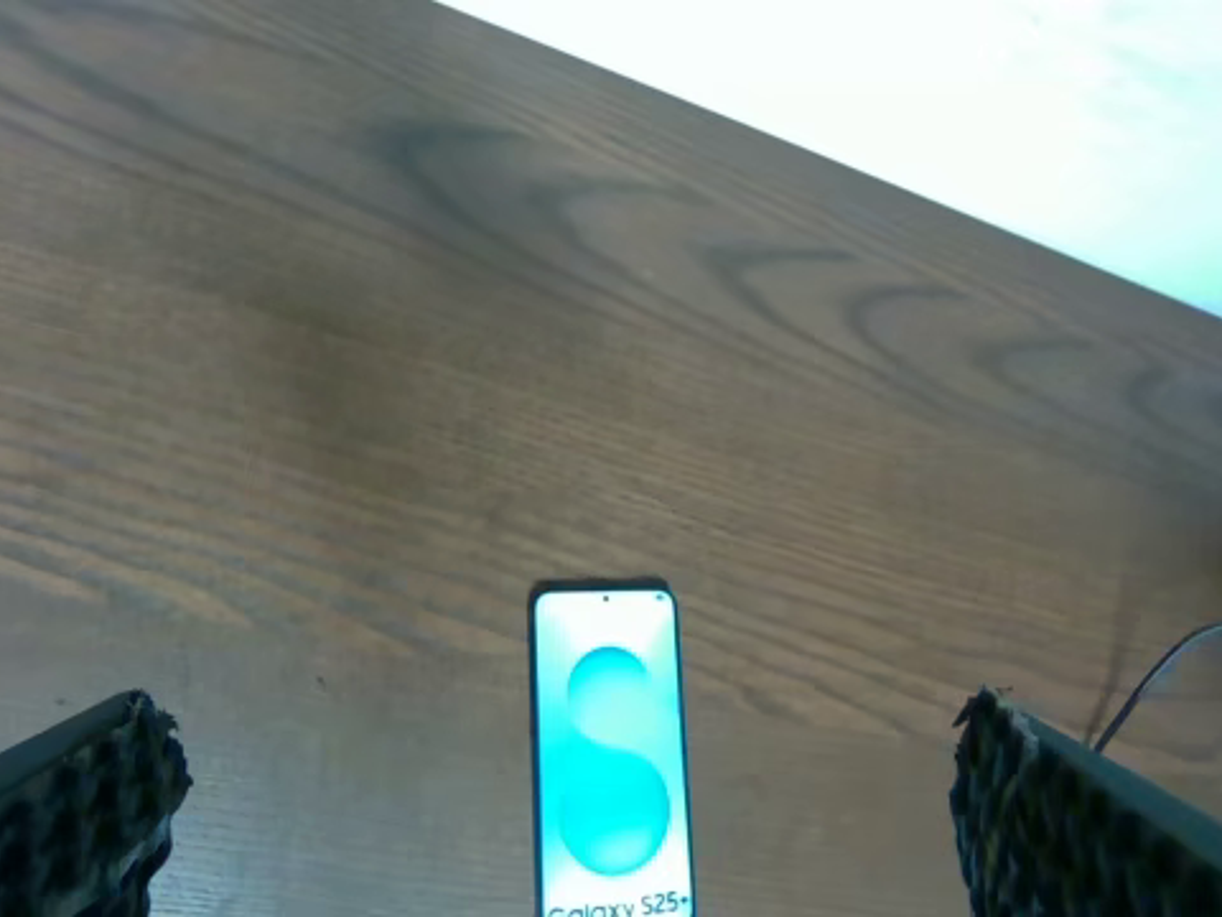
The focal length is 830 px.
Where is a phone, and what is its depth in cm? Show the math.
Position in the image: (607, 661)
Edge pixels: (535, 751), (683, 746)
Size in pixels = √((683 − 535)² + (751 − 746)²) = 148 px
Real size ≈ 7.2 cm
Distance from the camera = focal length × real size ÷ size in pixels = 830 × 7.2 ÷ 148 = 40.4 cm
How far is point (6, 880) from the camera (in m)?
0.066
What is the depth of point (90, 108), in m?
0.380
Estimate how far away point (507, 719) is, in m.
0.380
